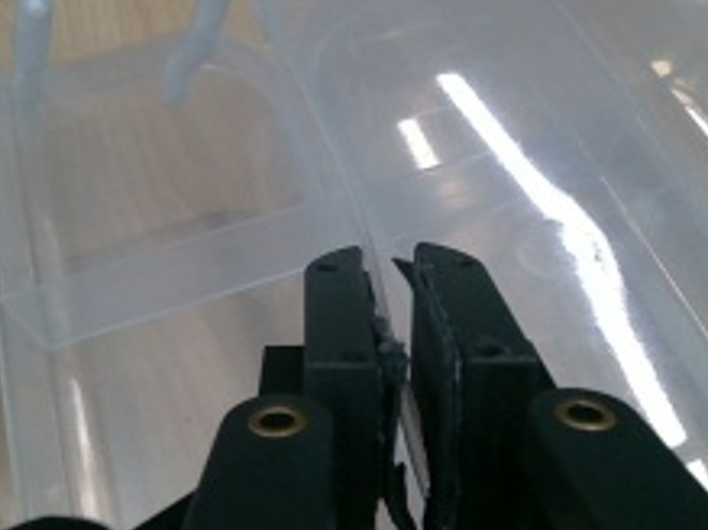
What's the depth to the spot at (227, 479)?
6.4 centimetres
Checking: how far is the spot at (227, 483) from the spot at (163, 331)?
25.2 centimetres
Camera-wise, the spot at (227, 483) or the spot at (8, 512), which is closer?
the spot at (227, 483)
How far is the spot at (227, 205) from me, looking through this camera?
34.5 centimetres
